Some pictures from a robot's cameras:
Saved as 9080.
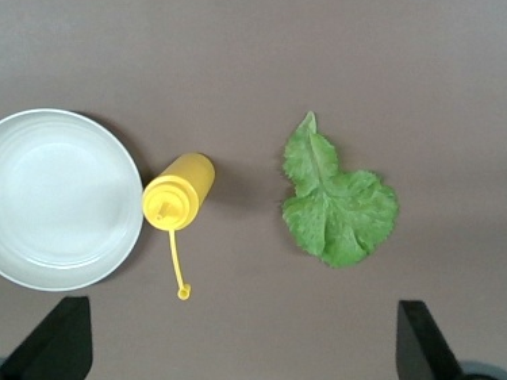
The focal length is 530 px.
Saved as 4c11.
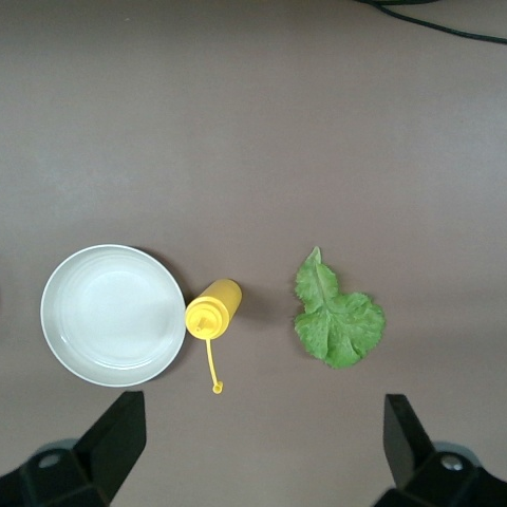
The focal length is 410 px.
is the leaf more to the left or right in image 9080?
Right

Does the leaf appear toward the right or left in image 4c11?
Right

